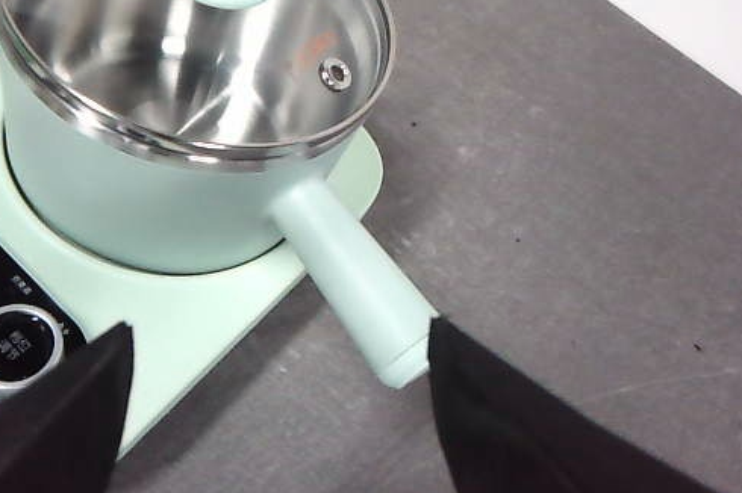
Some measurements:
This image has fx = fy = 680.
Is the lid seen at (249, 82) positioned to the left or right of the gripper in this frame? left
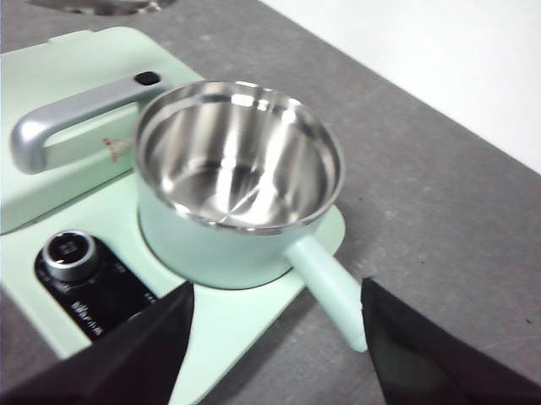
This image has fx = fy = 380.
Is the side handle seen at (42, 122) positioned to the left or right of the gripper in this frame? left
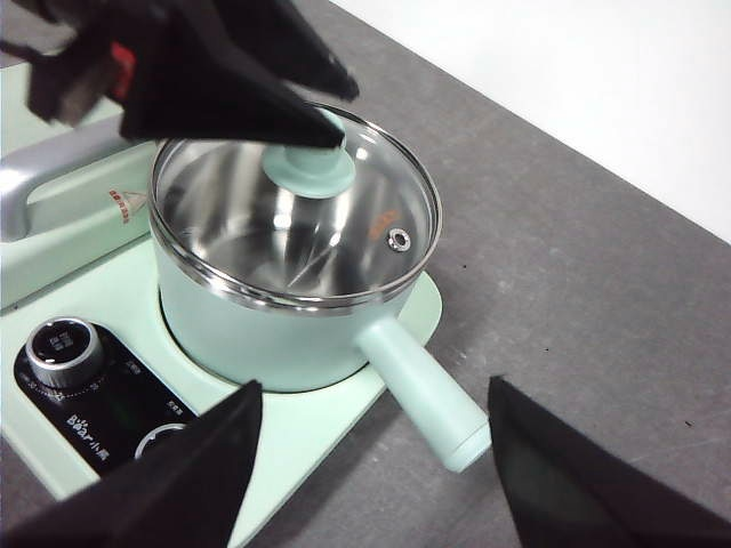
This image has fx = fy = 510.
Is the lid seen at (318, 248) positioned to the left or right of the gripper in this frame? left
